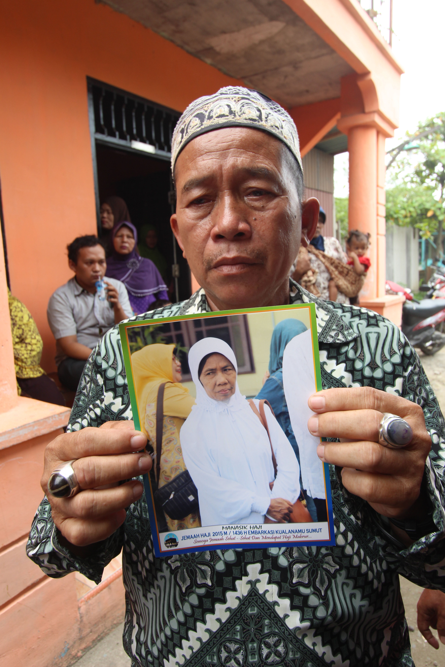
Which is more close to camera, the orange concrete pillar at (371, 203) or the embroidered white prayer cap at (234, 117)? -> The embroidered white prayer cap is closer to the camera.
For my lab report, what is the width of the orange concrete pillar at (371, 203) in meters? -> Roughly 0.25 metres.
